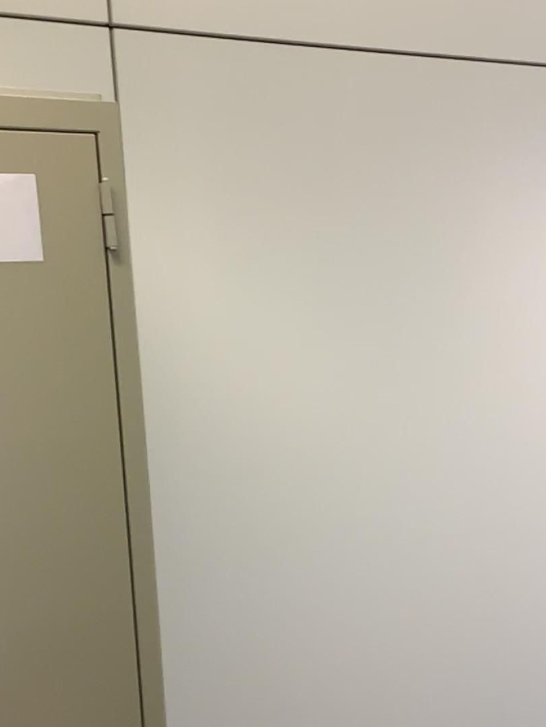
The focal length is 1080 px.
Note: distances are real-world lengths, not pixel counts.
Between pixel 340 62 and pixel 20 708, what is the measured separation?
1.43 meters

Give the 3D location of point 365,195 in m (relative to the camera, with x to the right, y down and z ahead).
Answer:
(0.19, -0.35, 2.24)

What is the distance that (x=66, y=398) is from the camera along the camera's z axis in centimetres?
135

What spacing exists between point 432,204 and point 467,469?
59 cm

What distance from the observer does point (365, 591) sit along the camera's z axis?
2.25 metres

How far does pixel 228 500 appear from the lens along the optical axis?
2.06 meters

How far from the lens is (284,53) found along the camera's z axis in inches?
83.9

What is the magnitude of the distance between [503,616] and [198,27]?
145 centimetres

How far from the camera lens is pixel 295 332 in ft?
7.04

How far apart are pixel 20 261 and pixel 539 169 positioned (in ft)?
5.08

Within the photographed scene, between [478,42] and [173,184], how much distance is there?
0.85 metres

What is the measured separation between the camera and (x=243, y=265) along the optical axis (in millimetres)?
2081

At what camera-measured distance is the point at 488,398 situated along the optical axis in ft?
7.99

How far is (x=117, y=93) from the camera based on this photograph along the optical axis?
1.93 meters

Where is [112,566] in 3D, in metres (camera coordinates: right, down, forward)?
(-0.21, 0.26, 1.39)

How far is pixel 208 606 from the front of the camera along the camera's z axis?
80.4 inches

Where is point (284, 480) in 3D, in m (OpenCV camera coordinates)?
(0.02, 0.23, 2.13)
